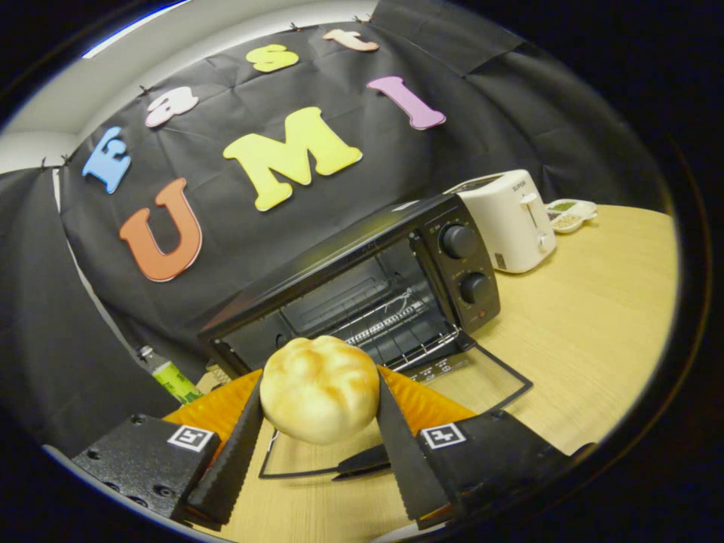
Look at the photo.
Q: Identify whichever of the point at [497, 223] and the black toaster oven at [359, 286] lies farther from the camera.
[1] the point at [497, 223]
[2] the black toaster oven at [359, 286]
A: 2
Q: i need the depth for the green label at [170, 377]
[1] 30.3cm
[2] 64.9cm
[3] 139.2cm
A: 1
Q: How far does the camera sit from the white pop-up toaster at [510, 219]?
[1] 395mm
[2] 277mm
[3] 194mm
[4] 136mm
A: 2
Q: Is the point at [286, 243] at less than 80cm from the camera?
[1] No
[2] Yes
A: 2
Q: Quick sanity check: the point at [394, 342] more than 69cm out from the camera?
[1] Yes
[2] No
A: 2
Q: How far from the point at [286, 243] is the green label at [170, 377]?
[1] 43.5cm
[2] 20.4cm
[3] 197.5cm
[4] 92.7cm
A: 1
